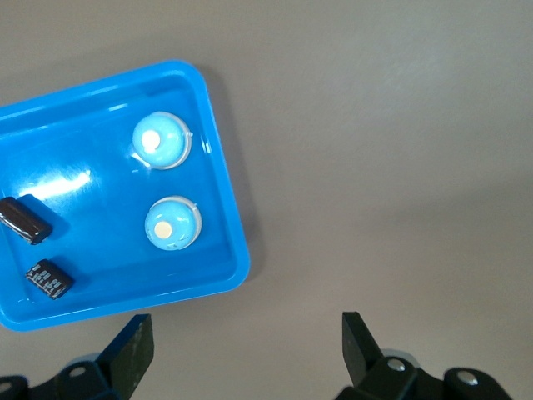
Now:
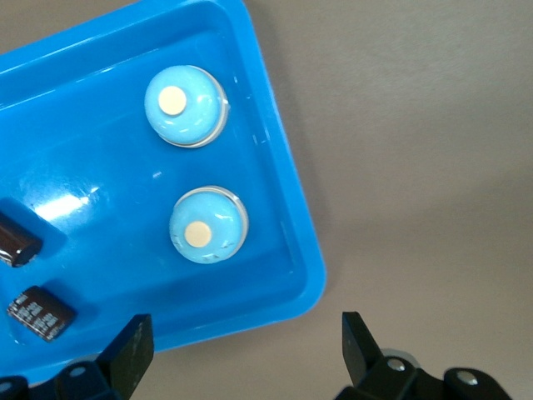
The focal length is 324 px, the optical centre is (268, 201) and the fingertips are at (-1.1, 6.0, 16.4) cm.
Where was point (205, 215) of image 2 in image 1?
[169, 218]
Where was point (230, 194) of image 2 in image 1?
[189, 202]
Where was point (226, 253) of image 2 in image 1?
[182, 244]
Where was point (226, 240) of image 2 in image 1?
[183, 235]
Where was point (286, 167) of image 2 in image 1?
[225, 188]
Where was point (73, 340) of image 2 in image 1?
[72, 299]
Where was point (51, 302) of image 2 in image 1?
[56, 271]
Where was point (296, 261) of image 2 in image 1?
[232, 252]
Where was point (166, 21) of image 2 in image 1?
[150, 83]
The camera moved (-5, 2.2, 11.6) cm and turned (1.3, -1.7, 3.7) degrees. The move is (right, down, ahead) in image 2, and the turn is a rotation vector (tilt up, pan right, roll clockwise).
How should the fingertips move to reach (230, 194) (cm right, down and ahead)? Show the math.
In image 1: (189, 202)
Lens distortion: small
With the camera's turn undone = (189, 202) rotated by (-1.3, 1.7, -3.7) degrees = (200, 214)
Shift in x = 200 − 230 = -30 px
Pixels from centre = 200 − 268 = -68 px
Depth = (focal length × move right − pixels from centre × move ahead) ÷ shift = (324 × (-5) − (-68) × 11.6) ÷ (-30) = (-1620 − (-788.8)) ÷ (-30) = -831.2 ÷ (-30) = 27.7 cm
Right of the camera = (x − centre x) × depth ÷ focal length = (230 − 268) × 27.7 ÷ 324 = -3.2 cm
Down from the camera = (y − centre y) × depth ÷ focal length = (194 − 201) × 27.7 ÷ 324 = -0.6 cm
Offset = (right, down, depth) − fingertips = (-3.2, -0.6, 27.7) − (-1.1, 6.0, 16.4) = (-2.1, -6.6, 11.3) cm
If I closed now, would that point be between the fingertips? no
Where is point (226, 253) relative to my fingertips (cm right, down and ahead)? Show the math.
In image 1: (182, 244)
Lens distortion: small
With the camera's turn undone = (182, 244) rotated by (-1.3, 1.7, -3.7) degrees = (195, 256)
Shift in x = 195 − 226 = -31 px
Pixels from centre = 195 − 268 = -73 px
Depth = (focal length × move right − pixels from centre × move ahead) ÷ shift = (324 × (-5) − (-73) × 11.6) ÷ (-31) = (-1620 − (-846.8)) ÷ (-31) = -773.2 ÷ (-31) = 24.9 cm
Right of the camera = (x − centre x) × depth ÷ focal length = (226 − 268) × 24.9 ÷ 324 = -3.2 cm
Down from the camera = (y − centre y) × depth ÷ focal length = (253 − 201) × 24.9 ÷ 324 = 4.0 cm
Offset = (right, down, depth) − fingertips = (-3.2, 4.0, 24.9) − (-1.1, 6.0, 16.4) = (-2.1, -2.0, 8.5) cm
If I closed now, would that point be between the fingertips? no
